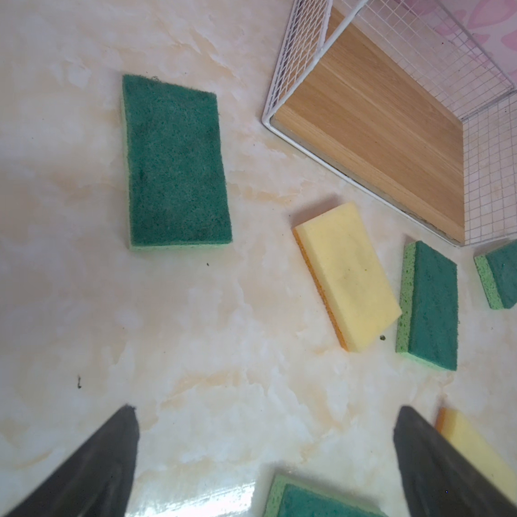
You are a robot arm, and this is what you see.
Which is the more faraway one, the yellow sponge near (334, 240) or the dark green sponge near (428, 296)?
The dark green sponge
How long is it, the yellow sponge near (334, 240), in cm?
11.4 centimetres
